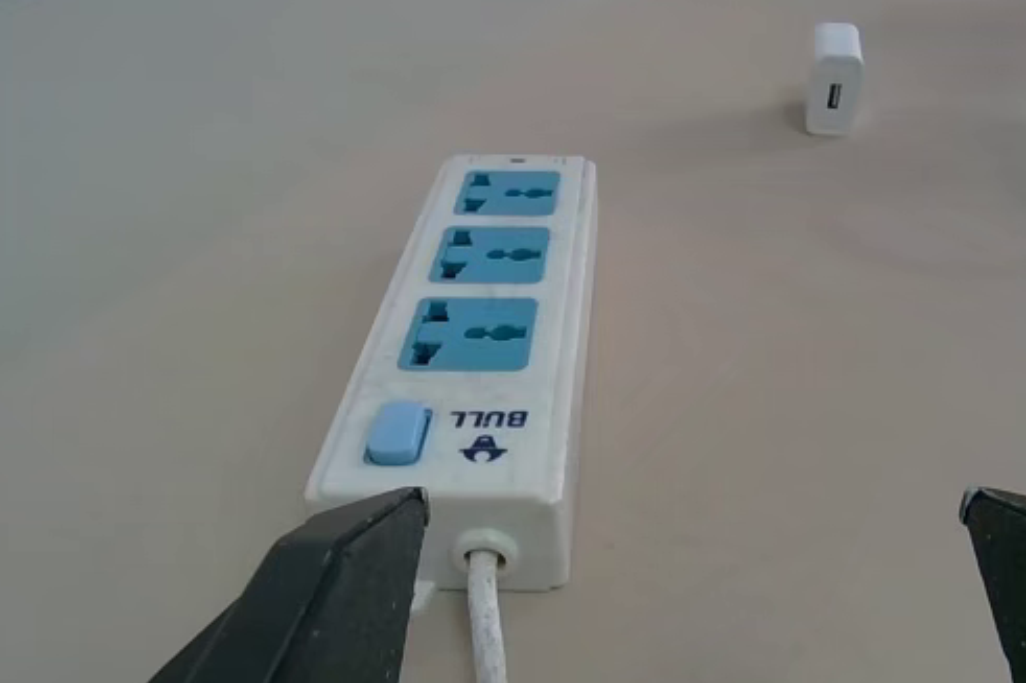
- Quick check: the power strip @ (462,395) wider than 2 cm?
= yes
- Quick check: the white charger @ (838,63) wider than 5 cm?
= no
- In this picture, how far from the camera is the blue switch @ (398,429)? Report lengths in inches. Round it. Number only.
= 7
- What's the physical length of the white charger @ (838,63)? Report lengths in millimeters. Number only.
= 49
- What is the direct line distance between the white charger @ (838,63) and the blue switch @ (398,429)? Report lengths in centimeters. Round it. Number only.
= 28
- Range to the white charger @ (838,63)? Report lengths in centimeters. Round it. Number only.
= 36
